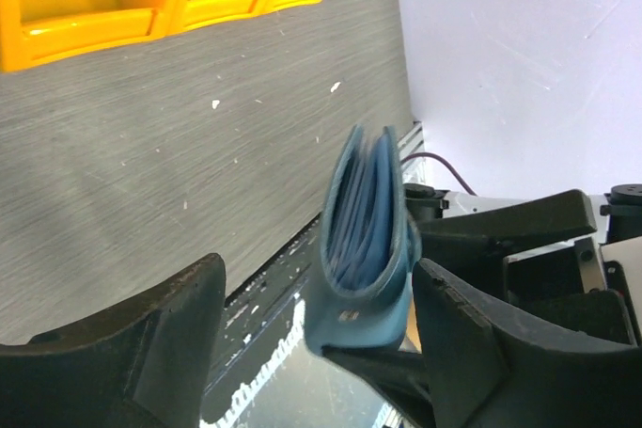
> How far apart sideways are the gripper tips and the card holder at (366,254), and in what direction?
right 1.7 cm
